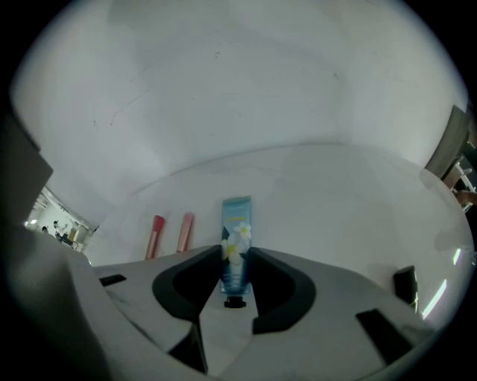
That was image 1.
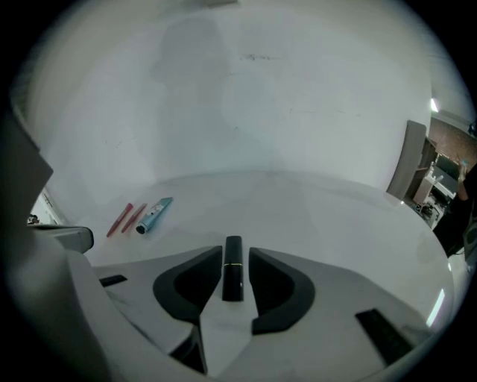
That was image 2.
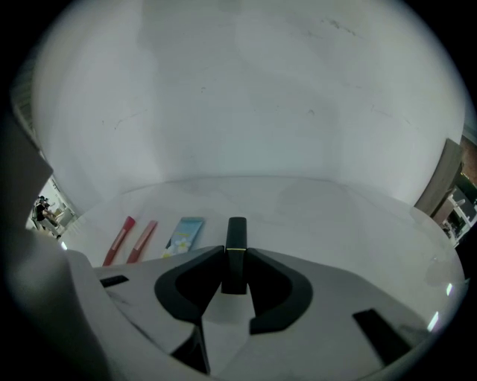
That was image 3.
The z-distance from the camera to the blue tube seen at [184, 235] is 12.7 cm.
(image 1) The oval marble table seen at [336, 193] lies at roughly 11.8 cm from the camera.
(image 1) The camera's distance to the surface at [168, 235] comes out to 13.6 cm.
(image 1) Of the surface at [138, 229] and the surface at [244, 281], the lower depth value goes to the surface at [244, 281].
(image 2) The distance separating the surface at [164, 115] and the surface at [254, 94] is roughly 24.8 cm.
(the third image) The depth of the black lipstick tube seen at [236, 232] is 11.0 cm.
